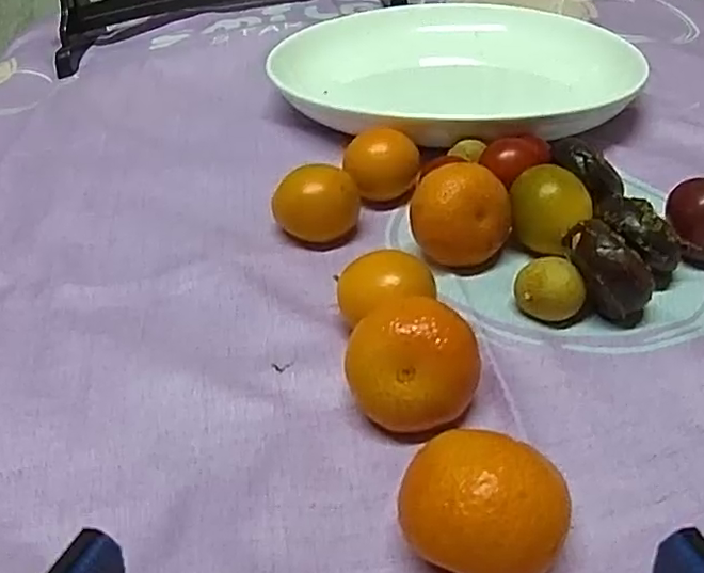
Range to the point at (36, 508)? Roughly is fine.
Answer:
19 cm
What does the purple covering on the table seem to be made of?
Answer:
Woven fabric
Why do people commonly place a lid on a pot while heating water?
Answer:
A lid keeps heat and steam inside, so the water boils sooner.
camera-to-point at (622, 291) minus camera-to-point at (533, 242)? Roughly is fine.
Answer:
-5 cm
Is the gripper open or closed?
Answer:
The gripper is open, as its two tips are far apart.
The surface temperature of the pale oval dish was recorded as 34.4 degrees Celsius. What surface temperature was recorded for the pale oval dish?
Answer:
The recorded surface temperature of the pale oval dish was 34.4 degrees Celsius.
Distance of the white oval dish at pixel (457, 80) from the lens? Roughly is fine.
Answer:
45 cm
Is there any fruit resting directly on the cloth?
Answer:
Yes, there is.
